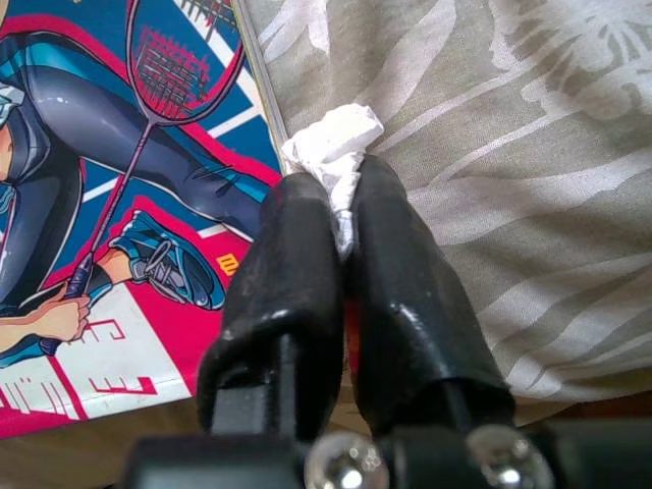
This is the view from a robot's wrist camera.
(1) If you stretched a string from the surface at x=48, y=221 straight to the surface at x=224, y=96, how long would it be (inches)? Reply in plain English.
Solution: The distance is about 2.9in.
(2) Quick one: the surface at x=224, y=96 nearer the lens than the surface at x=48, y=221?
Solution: yep
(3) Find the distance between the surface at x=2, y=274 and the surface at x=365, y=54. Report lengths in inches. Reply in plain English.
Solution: approx 5.4in
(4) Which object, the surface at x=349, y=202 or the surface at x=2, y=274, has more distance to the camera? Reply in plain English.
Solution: The surface at x=2, y=274 is farther.
